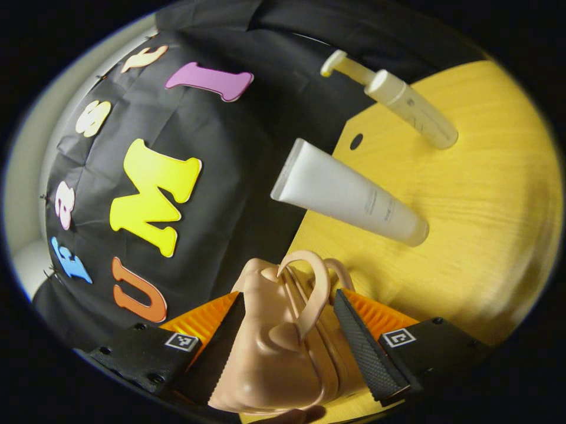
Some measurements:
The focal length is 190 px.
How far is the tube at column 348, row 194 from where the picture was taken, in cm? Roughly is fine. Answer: 14 cm
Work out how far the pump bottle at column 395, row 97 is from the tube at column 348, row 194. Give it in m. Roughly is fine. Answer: 0.13 m
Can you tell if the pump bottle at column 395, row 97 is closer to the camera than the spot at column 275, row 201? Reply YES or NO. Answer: YES
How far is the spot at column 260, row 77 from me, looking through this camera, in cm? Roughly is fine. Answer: 47 cm
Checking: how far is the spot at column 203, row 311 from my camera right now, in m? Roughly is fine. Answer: 0.10 m
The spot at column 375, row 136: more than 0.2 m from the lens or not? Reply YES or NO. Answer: YES
